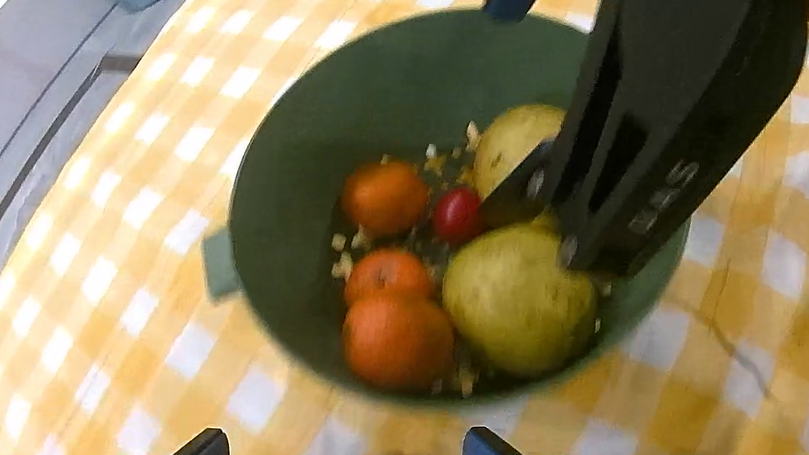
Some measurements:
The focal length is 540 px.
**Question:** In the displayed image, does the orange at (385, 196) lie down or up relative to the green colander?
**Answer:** down

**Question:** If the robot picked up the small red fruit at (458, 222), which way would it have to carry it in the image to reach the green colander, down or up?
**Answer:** up

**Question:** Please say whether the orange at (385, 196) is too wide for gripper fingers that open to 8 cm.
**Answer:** no

